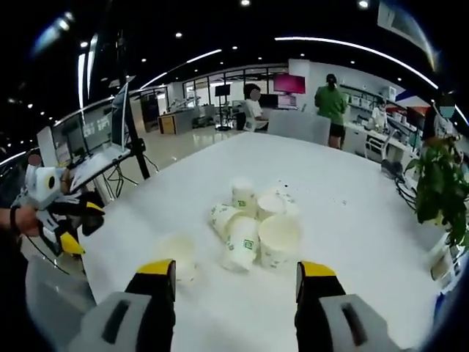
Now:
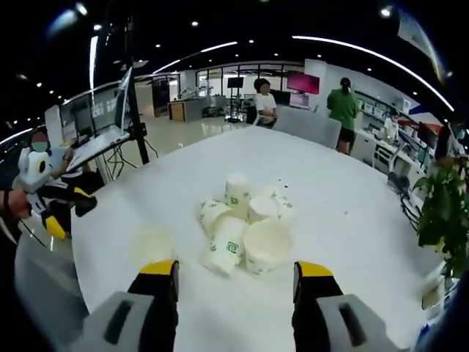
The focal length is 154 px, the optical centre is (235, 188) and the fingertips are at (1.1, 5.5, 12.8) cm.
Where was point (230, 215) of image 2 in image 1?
[242, 215]
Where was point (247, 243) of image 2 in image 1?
[262, 238]
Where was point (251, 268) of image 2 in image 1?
[268, 262]
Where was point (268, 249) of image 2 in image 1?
[281, 241]
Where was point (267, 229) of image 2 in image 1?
[278, 223]
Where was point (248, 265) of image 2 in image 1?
[263, 260]
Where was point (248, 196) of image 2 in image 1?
[254, 197]
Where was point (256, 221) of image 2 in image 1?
[265, 218]
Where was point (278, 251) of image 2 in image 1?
[288, 243]
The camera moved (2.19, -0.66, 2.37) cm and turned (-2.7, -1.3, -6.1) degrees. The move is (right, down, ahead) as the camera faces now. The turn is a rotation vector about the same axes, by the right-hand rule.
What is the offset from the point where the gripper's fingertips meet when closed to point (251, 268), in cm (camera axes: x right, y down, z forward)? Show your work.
In image 1: (268, 262)
Lens distortion: too large to triangulate
Depth by eye ≈ 22.3 cm
Right of the camera ≈ 2.6 cm
Down from the camera ≈ 12.9 cm
Offset = (right, down, depth) - fingertips = (2.6, 12.9, 22.3) - (1.1, 5.5, 12.8) = (1.5, 7.4, 9.5) cm
Between the fingers? no
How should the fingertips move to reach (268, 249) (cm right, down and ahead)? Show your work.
In image 1: (281, 241)
Lens distortion: too large to triangulate
Depth by eye ≈ 19.4 cm
Right of the camera ≈ 4.5 cm
Down from the camera ≈ 8.3 cm
Offset = (right, down, depth) - fingertips = (4.5, 8.3, 19.4) - (1.1, 5.5, 12.8) = (3.4, 2.8, 6.6) cm
Between the fingers? no
